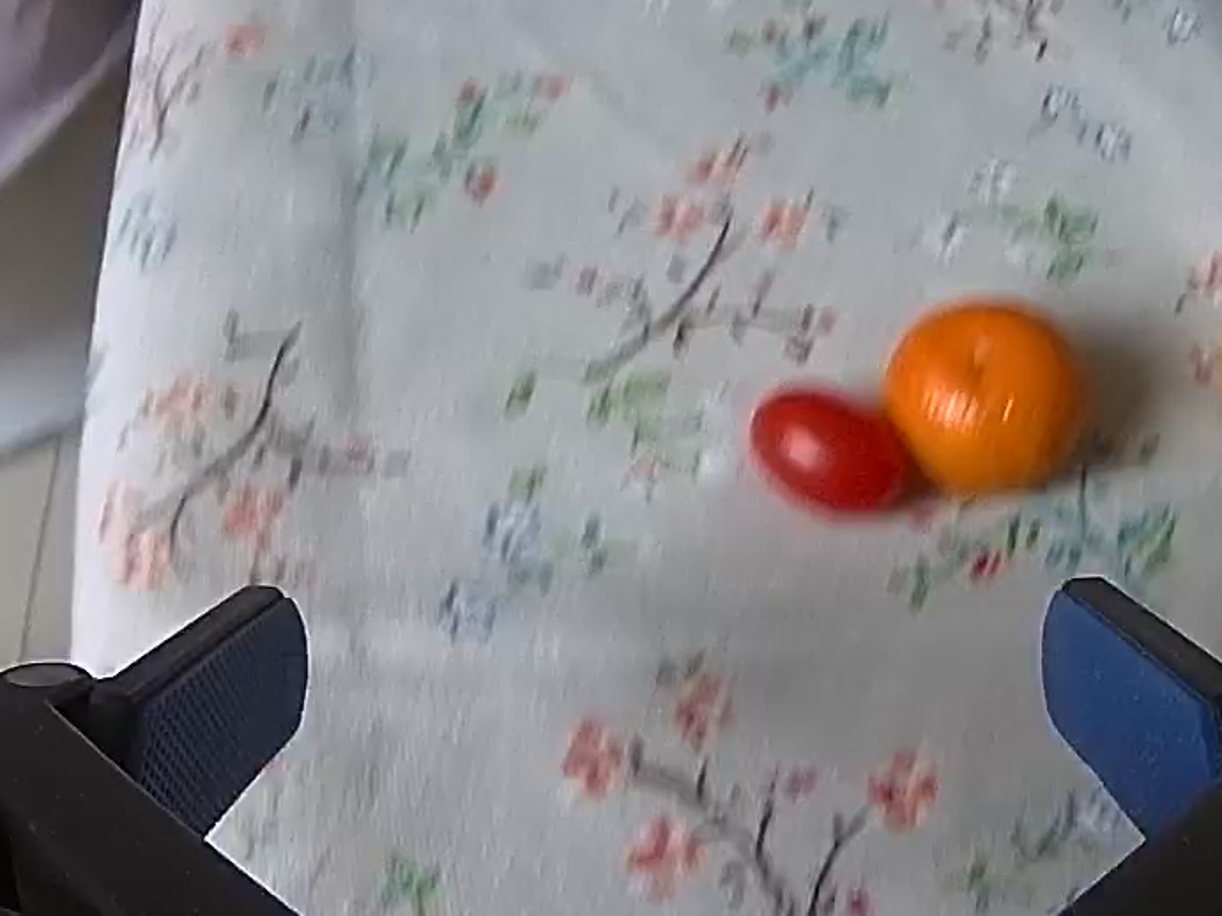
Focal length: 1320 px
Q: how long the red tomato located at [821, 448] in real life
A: 28 mm
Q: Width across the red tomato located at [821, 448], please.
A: 18 mm
